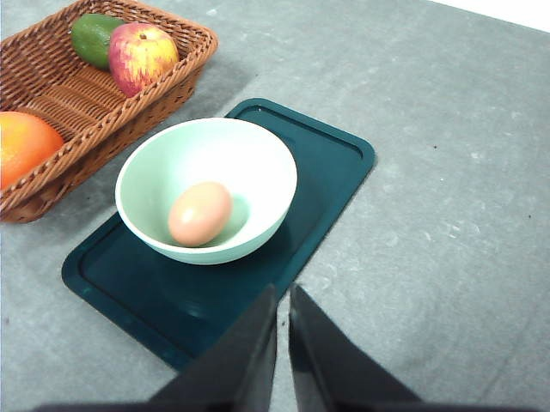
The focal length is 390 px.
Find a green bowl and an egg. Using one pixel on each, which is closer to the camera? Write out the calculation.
Green bowl: pixel (259, 190), depth ≈ 33.3 cm
Egg: pixel (199, 214), depth ≈ 29.8 cm
Compare the depths: 29.8 < 33.3
Closer to the camera: egg
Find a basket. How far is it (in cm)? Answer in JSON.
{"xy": [82, 103], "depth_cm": 42.8}
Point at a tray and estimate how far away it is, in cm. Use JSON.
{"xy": [326, 164], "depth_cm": 38.0}
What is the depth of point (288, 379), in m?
0.265
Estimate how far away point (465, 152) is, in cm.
39.3
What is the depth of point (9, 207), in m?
0.280
